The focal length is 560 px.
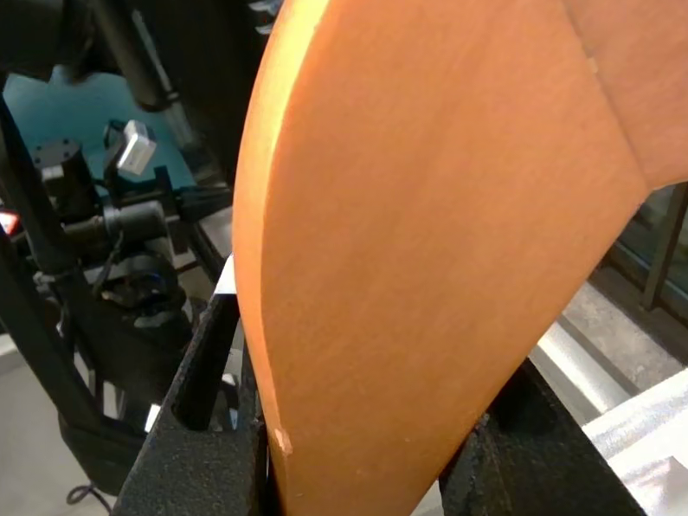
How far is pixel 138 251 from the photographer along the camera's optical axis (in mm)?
627

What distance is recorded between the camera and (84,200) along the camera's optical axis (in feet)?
1.935

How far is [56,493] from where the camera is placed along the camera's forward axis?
1.540 metres

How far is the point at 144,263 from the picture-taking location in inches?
24.91

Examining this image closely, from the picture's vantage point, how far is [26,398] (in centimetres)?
185.1

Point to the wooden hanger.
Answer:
[433, 226]

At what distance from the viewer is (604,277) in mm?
1151

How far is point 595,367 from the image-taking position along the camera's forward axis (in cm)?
108.5

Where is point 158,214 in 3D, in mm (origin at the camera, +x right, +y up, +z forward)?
(-208, 50, 620)

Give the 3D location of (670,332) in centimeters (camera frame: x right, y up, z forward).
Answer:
(57.2, -13.1, 103.6)

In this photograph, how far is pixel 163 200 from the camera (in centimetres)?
62.9
